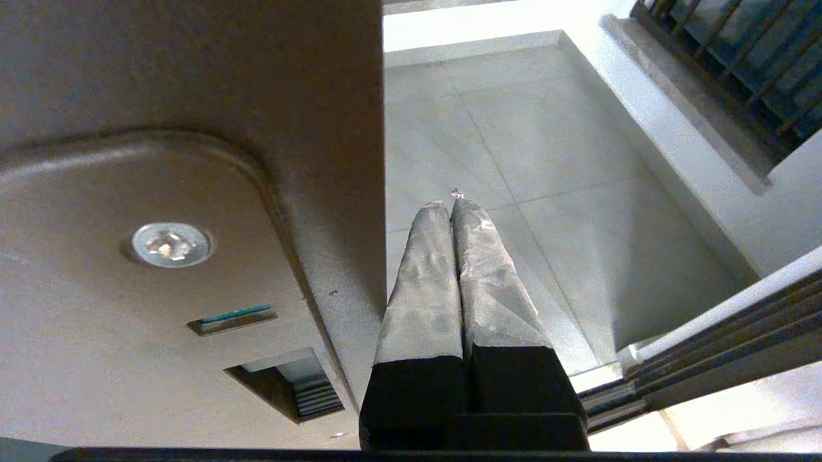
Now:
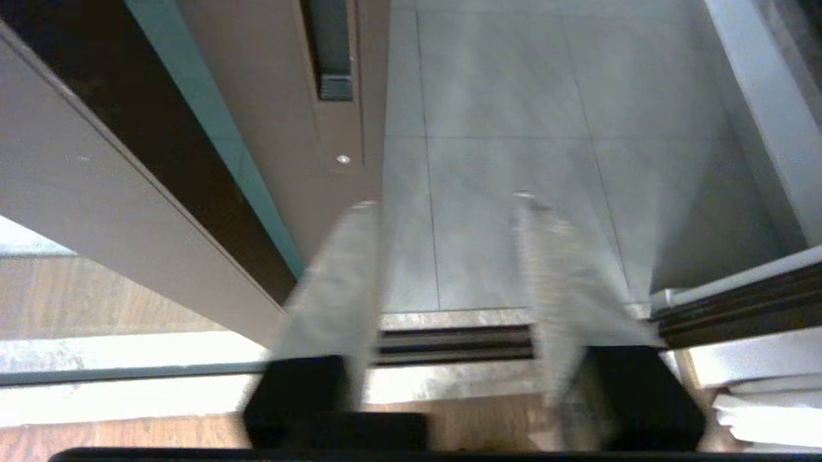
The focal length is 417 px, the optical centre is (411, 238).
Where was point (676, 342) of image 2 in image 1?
[655, 400]
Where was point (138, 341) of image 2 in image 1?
out of view
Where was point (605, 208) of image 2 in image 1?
[548, 272]
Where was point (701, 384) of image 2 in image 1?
[697, 441]
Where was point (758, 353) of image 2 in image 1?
[741, 403]
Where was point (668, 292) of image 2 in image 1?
[633, 348]
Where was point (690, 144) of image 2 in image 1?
[611, 187]
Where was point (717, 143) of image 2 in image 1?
[635, 181]
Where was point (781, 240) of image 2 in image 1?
[723, 261]
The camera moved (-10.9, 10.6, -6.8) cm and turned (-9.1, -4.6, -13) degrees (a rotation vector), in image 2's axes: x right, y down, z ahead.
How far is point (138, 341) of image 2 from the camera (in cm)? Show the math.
Same point in image 1: out of view, so can't triangulate
Depth ≈ 114.4 cm
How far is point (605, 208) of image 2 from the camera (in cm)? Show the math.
Same point in image 1: (548, 272)
Lens distortion: small
Without the rotation = (548, 272) rotated by (9.1, 4.6, 13) degrees = (581, 241)
Shift in y = 241 - 208 = 33 px
Pixels from centre = 241 - 238 = 3 px
Depth = (focal length × move down - pixels from centre × move ahead) / shift = (417 × 10.6 - 3 × (-6.8)) / 33 = (4420.2 - (-20.4)) / 33 = 4440.6 / 33 = 134.6 cm
